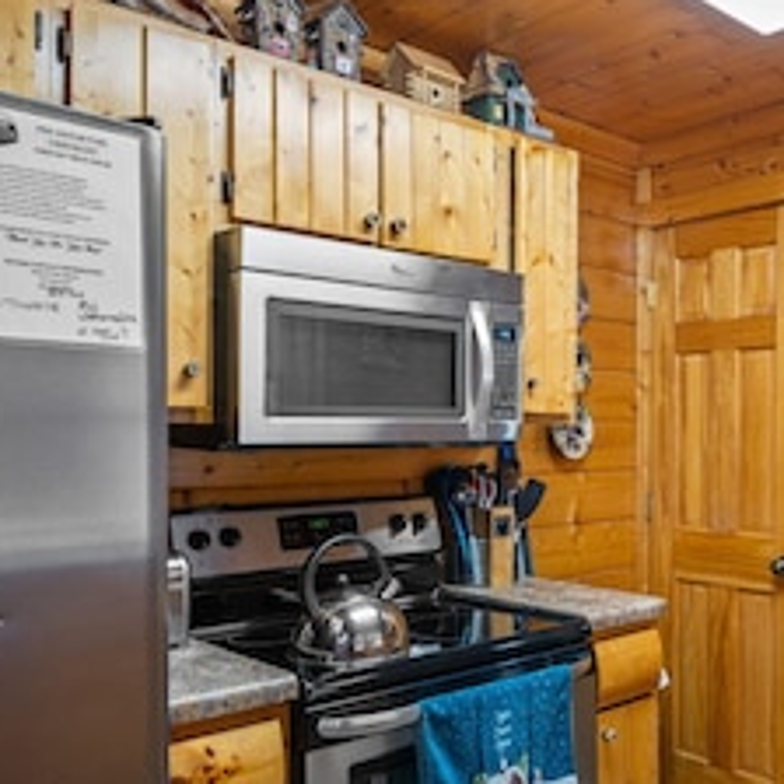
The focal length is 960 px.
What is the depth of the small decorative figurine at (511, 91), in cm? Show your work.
Edge pixels: (464, 106), (552, 133)
Real size ≈ 25.2 cm
Size in pixels = sqrt((552 - 464)^2 + (133 - 106)^2) = 92 px
Distance from the camera = focal length * real size / size in pixels = 960 * 25.2 / 92 = 263.0 cm
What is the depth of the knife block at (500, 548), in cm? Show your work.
Edge pixels: (493, 505), (504, 590)
Real size ≈ 25.3 cm
Size in pixels = sqrt((504 - 493)^2 + (590 - 505)^2) = 86 px
Distance from the camera = focal length * real size / size in pixels = 960 * 25.3 / 86 = 282.4 cm
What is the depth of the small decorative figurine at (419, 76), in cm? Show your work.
Edge pixels: (384, 62), (464, 92)
Real size ≈ 22.0 cm
Size in pixels = sqrt((464 - 384)^2 + (92 - 62)^2) = 85 px
Distance from the camera = focal length * real size / size in pixels = 960 * 22.0 / 85 = 248.5 cm
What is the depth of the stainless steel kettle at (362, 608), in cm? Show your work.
Edge pixels: (351, 533), (351, 667)
Real size ≈ 26.8 cm
Size in pixels = 667 - 533 = 134 px
Distance from the camera = focal length * real size / size in pixels = 960 * 26.8 / 134 = 192.0 cm
